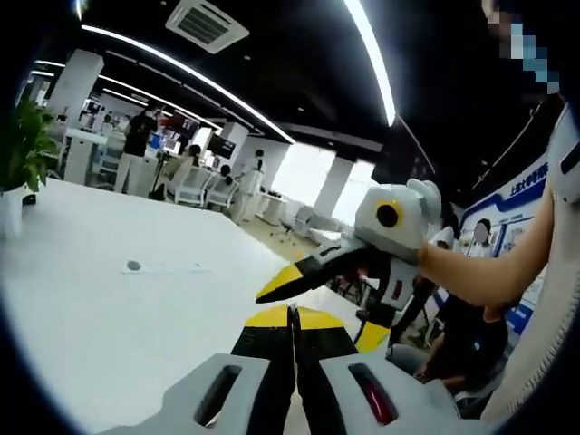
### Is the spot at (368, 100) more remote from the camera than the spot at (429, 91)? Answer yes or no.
yes

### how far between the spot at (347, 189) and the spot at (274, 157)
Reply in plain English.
Around 8.3 feet, point to point.

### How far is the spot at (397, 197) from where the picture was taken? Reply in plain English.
That's 0.5 feet.

